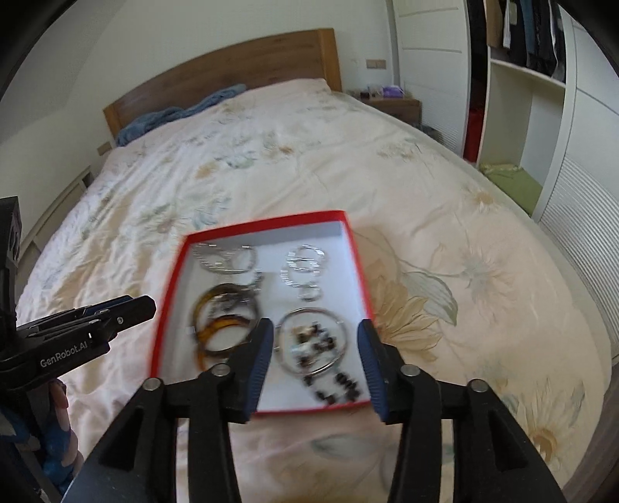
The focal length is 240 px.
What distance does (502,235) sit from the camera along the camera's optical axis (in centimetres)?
23.5

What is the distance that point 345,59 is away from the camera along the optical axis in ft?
4.303

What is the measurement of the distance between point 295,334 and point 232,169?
409mm

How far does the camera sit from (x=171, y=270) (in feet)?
0.793

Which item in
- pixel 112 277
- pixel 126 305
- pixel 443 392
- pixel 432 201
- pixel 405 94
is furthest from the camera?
pixel 405 94

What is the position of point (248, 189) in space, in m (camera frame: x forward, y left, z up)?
(0.387, 0.115, 0.128)

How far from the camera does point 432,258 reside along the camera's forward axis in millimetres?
237

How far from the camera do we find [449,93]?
38.88 inches

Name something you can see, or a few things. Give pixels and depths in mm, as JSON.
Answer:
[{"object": "nightstand", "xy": [394, 103], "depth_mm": 1293}, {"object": "floral cream cover", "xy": [444, 232], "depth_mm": 254}]

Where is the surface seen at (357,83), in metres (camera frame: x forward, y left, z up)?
(1.480, -0.338, 1.428)

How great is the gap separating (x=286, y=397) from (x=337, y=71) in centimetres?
190.6

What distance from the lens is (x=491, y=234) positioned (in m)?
0.238

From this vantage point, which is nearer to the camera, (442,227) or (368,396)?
(368,396)

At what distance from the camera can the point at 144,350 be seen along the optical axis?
21.8 centimetres

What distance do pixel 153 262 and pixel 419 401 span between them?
387mm

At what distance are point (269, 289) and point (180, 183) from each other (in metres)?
0.430

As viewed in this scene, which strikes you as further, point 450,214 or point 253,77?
point 253,77

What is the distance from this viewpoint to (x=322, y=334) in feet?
0.693
